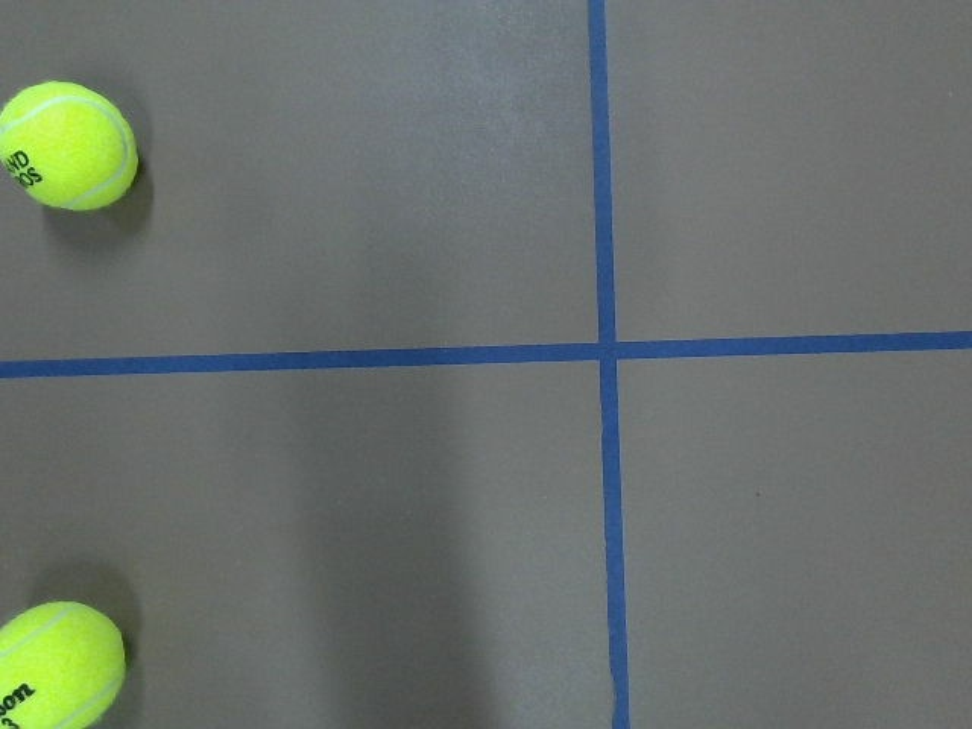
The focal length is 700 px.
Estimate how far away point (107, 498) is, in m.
0.413
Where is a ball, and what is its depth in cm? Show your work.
Position in the image: (69, 151)
Edge pixels: (69, 82), (69, 208)
Span in the image = 208 - 82 = 126 px
Real span ≈ 6.6 cm
Depth = focal length × real span / span in the image = 700 × 6.6 / 126 = 36.7 cm
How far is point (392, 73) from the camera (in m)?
0.420
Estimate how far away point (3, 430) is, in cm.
41.8
